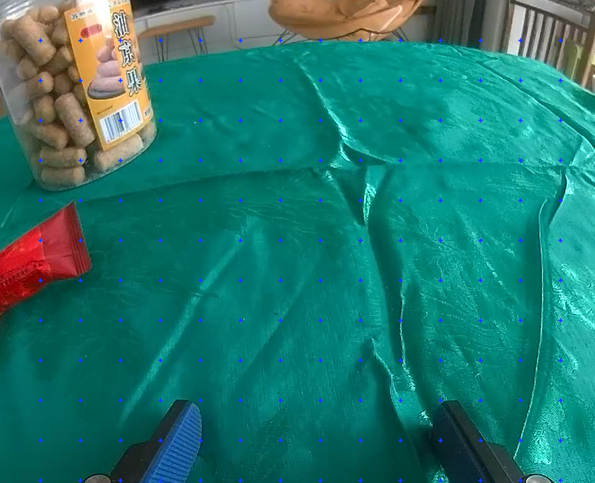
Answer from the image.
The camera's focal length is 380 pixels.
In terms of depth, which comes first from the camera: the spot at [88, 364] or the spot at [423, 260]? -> spot at [88, 364]
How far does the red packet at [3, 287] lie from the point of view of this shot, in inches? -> 5.7
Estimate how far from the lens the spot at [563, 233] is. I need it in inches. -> 7.1
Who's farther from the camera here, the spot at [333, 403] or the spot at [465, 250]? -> spot at [465, 250]
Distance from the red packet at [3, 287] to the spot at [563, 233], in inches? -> 11.8
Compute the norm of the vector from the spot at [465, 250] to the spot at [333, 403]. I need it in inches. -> 3.9
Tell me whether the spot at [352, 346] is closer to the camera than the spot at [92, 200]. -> yes
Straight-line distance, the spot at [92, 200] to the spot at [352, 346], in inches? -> 7.4
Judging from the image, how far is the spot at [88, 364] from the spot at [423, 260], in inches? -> 6.0
